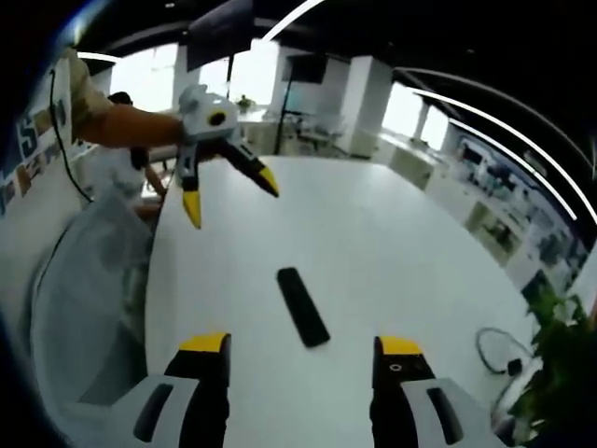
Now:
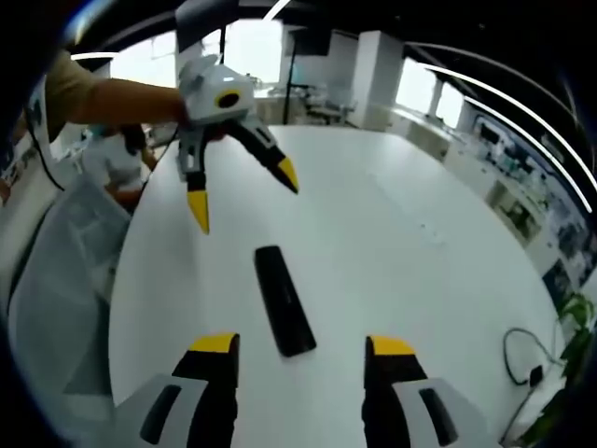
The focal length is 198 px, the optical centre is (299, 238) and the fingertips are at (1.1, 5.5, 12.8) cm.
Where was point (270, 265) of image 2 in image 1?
[290, 281]
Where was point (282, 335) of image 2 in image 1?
[304, 331]
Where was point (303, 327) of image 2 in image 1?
[318, 324]
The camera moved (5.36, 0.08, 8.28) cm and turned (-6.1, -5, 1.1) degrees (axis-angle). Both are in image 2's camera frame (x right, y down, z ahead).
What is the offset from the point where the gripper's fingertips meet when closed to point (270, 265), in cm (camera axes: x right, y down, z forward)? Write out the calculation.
In image 1: (290, 281)
Lens distortion: small
Corrected for the turn = (290, 281) rotated by (6.1, 5, -1.1) degrees = (308, 259)
Shift in x = 308 - 270 = 38 px
Pixels from centre = 308 - 299 = 9 px
Depth = (focal length * move right - pixels from centre * move ahead) / shift = (198 * 5.36 - 9 * 8.28) / 38 = (1061.28 - 74.52) / 38 = 986.76 / 38 = 26.0 cm
Right of the camera = (x - centre x) * depth / focal length = (270 - 299) * 26.0 / 198 = -3.8 cm
Down from the camera = (y - centre y) * depth / focal length = (265 - 238) * 26.0 / 198 = 3.5 cm
From the fingertips = (right, down, depth) - fingertips = (-3.8, 3.5, 26.0) - (1.1, 5.5, 12.8) = (-4.9, -2.0, 13.2) cm
Between the fingers? no
